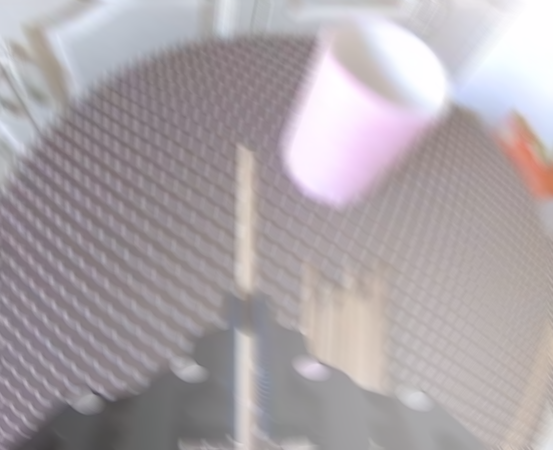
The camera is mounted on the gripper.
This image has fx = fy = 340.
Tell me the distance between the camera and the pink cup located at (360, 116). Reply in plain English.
It's 16 centimeters away.

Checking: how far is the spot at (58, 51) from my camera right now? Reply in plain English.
Roughly 35 centimeters from the viewpoint.

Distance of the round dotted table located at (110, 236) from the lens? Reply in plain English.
I'd say 21 centimeters.

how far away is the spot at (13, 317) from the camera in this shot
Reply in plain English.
I'd estimate 17 centimeters.

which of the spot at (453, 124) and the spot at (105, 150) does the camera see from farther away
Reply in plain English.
The spot at (453, 124) is farther.

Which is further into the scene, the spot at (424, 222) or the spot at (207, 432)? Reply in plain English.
The spot at (424, 222), it's more distant.

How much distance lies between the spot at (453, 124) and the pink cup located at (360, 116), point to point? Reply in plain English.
The distance is about 22 centimeters.

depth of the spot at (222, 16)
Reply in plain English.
Its depth is about 44 centimeters.

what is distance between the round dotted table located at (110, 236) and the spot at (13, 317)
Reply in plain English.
The distance is about 9 centimeters.

